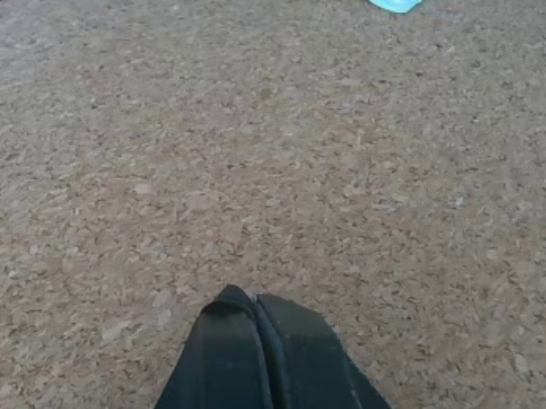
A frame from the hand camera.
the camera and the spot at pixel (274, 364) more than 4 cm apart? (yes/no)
Yes.

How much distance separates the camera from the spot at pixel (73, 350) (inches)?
It's roughly 4.0 in from the lens.

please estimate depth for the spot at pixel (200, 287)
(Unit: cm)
Roughly 11.2 cm.

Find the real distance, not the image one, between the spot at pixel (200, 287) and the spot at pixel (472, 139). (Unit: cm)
That's roughly 7.3 cm.

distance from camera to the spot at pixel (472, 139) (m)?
Its depth is about 0.146 m.

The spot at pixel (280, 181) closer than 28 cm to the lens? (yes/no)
Yes.

